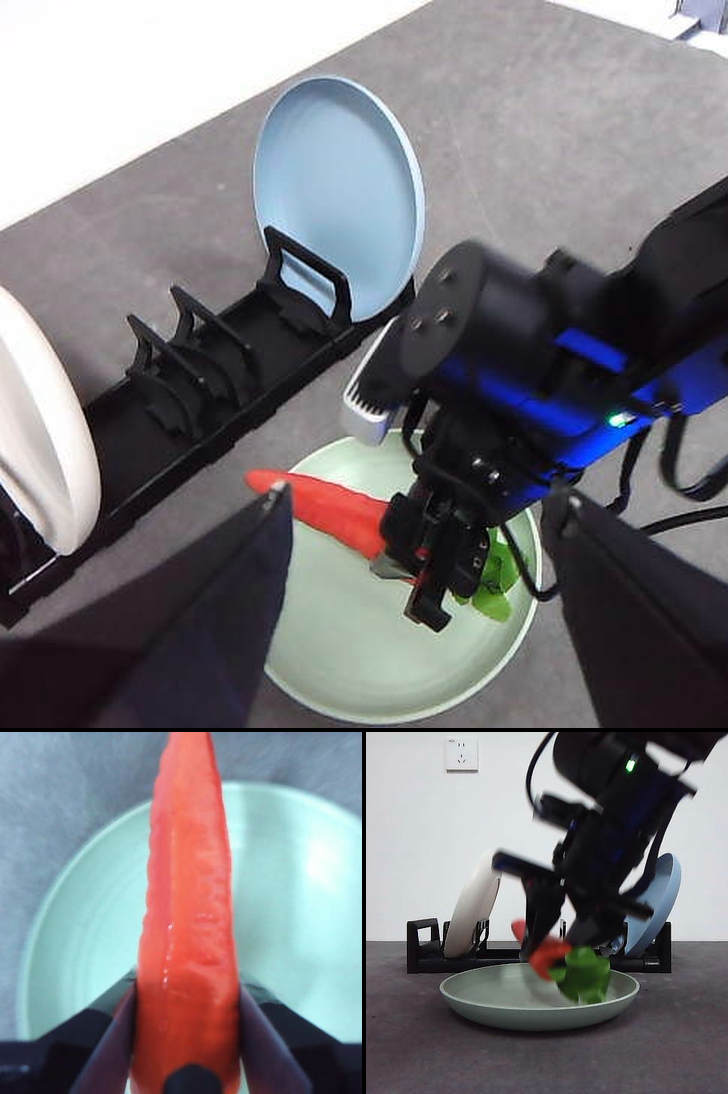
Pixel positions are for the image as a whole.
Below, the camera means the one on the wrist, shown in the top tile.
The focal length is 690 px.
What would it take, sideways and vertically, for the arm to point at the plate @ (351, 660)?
0.043 m to the left, 0.250 m down
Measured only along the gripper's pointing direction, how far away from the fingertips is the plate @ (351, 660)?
Approximately 0.223 m
